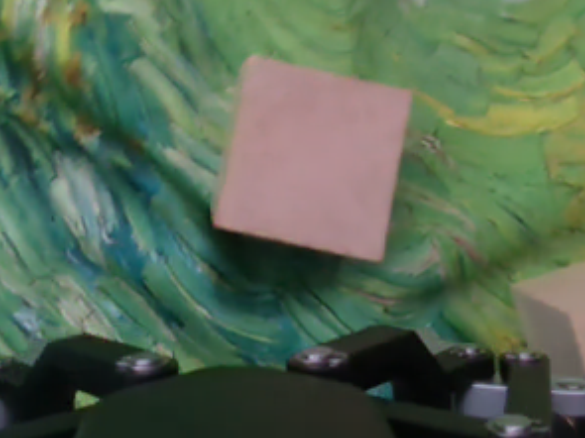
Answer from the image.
(1) Looking at the plain light-tan wooden cube near [318, 119], how wide is it in centimetres? Answer in a sentence.
Solution: It's about 5.7 cm across.
